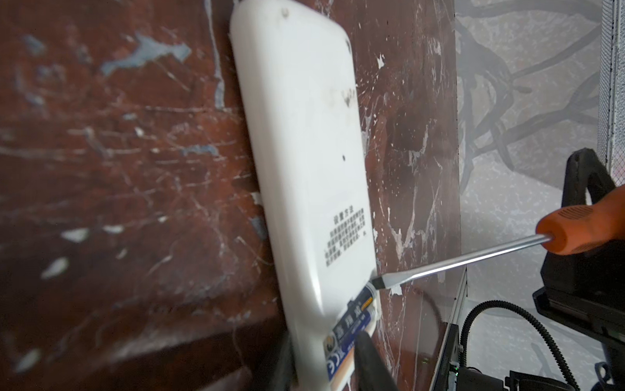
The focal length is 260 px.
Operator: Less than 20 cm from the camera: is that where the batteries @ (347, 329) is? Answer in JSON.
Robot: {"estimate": true}
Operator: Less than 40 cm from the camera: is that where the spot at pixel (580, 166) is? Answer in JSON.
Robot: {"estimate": true}
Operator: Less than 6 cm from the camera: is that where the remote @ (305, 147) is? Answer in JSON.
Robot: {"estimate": false}
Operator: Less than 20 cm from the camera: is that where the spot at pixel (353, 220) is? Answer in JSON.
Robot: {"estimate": true}
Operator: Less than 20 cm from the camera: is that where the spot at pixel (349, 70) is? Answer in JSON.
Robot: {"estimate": true}
